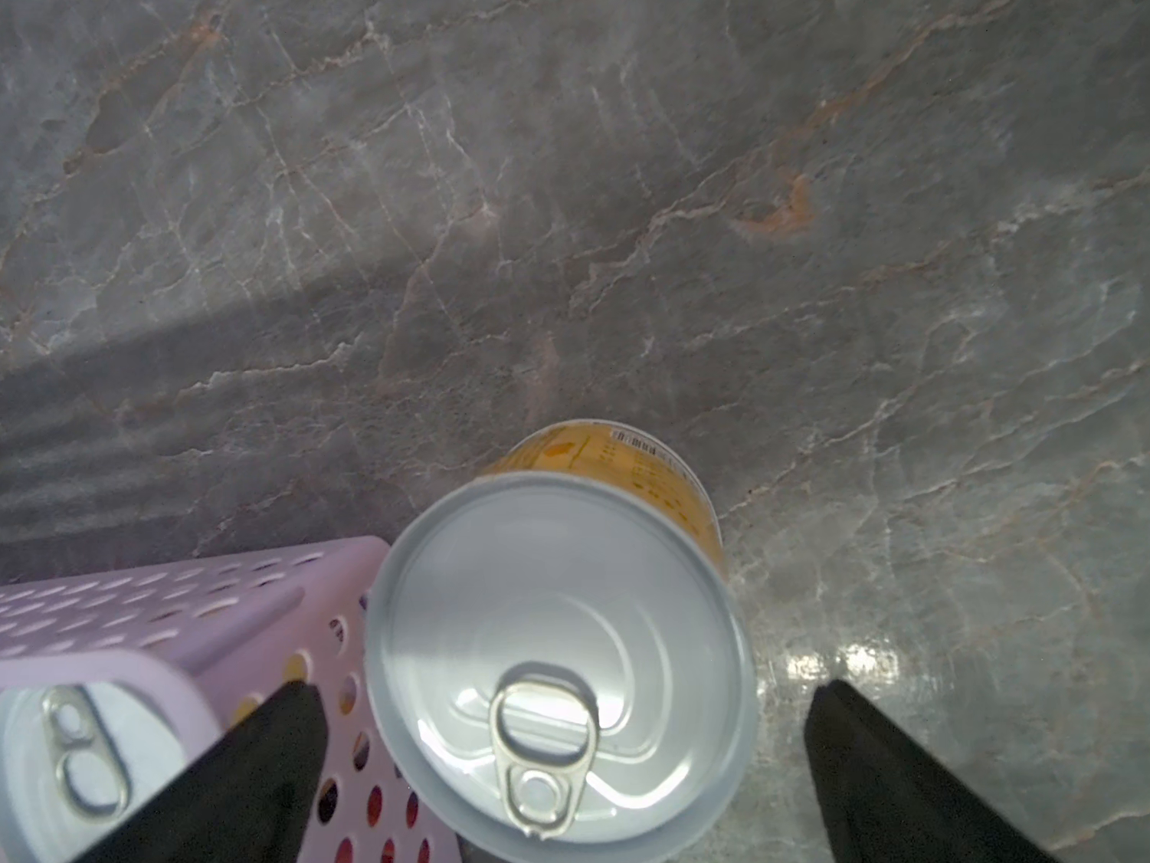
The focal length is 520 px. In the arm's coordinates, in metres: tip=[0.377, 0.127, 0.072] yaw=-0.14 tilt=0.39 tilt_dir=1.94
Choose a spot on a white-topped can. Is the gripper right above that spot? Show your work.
White-topped can: pixel (564, 671)
Where the gripper would land: (563, 708)
Offset right in the image ≈ -0.001 m
Offset up in the image ≈ 0.007 m
Image right, in the arm's axes = (cos(yaw), sin(yaw)) = (cos(-0.14), sin(-0.14)) = (0.990, -0.140)
Image up, in the arm's axes = (-sin(yaw), cos(yaw)) = (0.140, 0.990)
Move = offset right × image right + offset up × image up = -0.001 × (0.990, -0.140) + 0.007 × (0.140, 0.990) = (0.000, 0.007) m
Goal = tip + move = (0.377, 0.127) + (0.000, 0.007) = (0.377, 0.134) m
Distance to move = √(0.000² + 0.007²) = 0.007 m
Lined up (within 0.02 m)? 0.007 < 0.02, so yes
